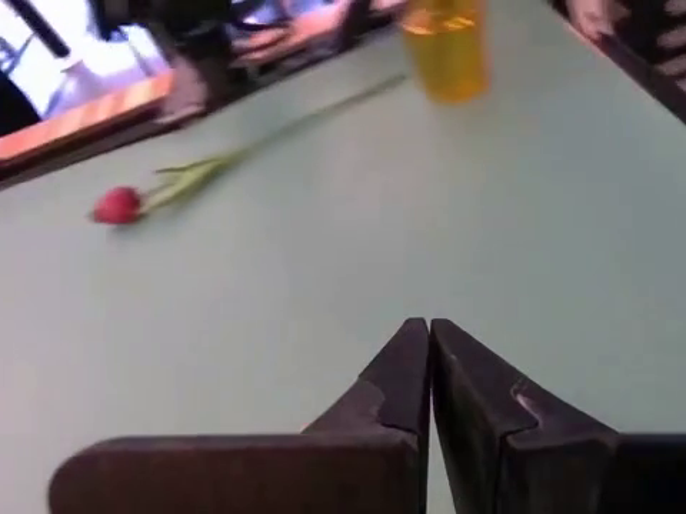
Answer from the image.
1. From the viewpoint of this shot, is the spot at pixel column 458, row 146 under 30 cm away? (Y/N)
N
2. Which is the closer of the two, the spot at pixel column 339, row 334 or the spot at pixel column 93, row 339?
The spot at pixel column 339, row 334 is in front.
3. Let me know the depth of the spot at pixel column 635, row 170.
The depth is 30.4 cm.
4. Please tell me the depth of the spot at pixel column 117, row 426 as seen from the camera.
Approximately 33.3 cm.
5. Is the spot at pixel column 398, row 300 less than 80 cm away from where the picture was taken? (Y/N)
Y
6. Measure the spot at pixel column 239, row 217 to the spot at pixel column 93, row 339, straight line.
About 15.4 cm.
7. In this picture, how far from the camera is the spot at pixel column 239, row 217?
That's 42.3 cm.
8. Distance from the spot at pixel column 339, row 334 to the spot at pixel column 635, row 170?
About 23.4 cm apart.
